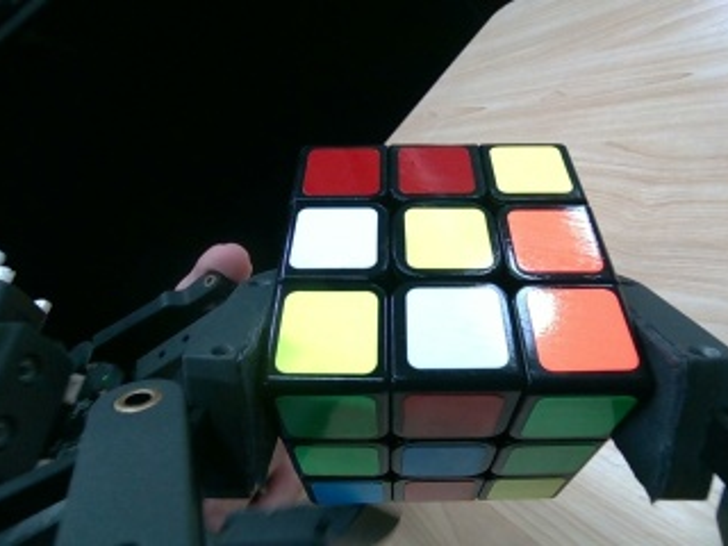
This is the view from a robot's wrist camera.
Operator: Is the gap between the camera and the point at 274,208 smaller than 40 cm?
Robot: no
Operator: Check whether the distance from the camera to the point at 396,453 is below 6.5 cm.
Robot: no
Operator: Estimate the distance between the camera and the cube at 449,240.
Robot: 8.8 cm
